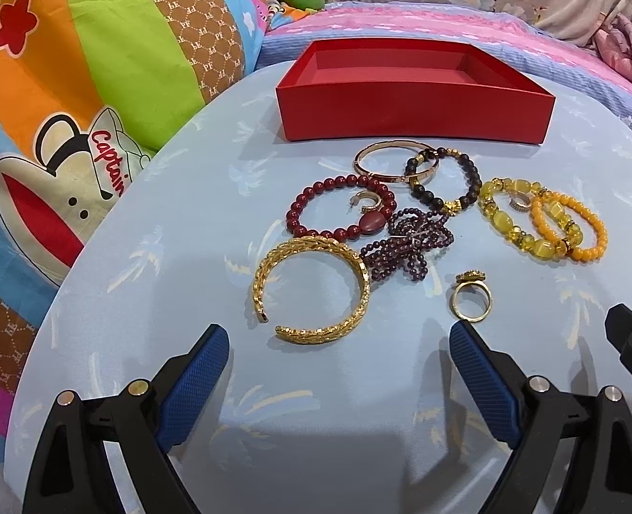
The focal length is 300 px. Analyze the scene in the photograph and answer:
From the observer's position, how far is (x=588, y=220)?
0.145m

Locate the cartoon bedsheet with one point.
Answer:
[72, 85]

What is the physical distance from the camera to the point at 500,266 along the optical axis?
13.9 centimetres

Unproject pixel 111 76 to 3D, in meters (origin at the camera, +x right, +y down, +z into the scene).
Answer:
(-0.222, -0.184, 0.214)

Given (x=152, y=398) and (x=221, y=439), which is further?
(x=221, y=439)

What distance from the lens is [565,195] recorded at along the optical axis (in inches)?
6.18

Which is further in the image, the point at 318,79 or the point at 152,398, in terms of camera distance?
the point at 318,79

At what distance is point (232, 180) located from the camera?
21.5 centimetres

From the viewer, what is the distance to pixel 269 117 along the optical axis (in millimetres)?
283

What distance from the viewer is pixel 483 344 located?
87mm

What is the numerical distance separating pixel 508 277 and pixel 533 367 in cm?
5.2

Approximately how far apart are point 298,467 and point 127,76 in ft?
1.208

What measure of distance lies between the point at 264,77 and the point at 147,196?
289 millimetres

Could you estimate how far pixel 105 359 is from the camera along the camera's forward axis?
0.428 ft

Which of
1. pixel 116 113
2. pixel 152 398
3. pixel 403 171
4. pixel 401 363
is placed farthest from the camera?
pixel 116 113

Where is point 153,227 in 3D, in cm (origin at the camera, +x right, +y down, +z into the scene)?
(-12.0, -2.0, 19.5)

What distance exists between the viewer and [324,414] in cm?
10.8

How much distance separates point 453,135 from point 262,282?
195 millimetres
